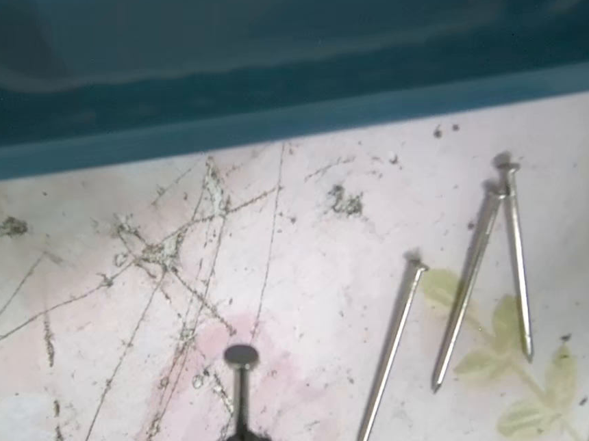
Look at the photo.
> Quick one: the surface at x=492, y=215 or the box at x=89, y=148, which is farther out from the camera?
The surface at x=492, y=215
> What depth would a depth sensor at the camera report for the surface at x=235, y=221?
15.6 centimetres
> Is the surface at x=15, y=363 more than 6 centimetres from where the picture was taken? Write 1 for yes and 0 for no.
1
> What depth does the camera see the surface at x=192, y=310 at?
16.0 centimetres
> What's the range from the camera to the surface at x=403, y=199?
16.7 centimetres
